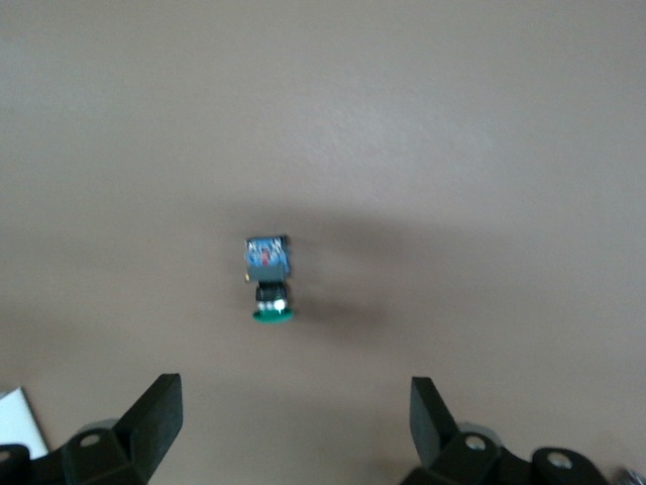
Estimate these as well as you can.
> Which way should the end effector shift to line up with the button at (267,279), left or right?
Horizontally, the button at (267,279) is offset from the gripper to the left.
